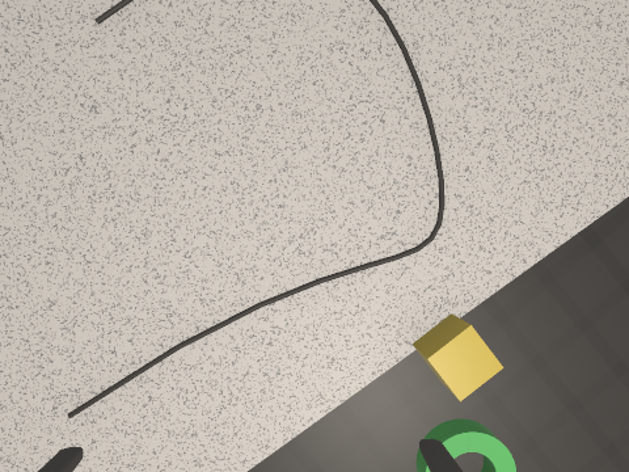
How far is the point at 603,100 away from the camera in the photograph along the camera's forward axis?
1.016ft

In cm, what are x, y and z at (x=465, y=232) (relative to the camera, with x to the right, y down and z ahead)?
(9.5, -0.2, 30.7)

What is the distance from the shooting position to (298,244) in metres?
0.299

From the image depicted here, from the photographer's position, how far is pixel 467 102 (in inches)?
11.93

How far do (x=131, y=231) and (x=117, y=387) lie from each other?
0.096 metres

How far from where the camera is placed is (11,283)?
0.287 m

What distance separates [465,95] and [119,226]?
229 mm

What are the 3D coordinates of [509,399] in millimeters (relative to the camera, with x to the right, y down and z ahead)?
(126, 106, 317)

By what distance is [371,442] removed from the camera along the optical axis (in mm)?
312

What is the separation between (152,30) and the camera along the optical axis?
0.940 ft

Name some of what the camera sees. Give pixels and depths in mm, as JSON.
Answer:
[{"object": "cube", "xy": [457, 355], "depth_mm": 277}]

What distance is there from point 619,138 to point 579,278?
0.092m

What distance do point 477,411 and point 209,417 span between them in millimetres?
173

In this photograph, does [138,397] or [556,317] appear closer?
[138,397]

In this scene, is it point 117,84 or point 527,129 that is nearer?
point 117,84

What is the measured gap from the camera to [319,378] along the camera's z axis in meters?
0.304

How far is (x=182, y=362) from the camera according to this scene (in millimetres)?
297
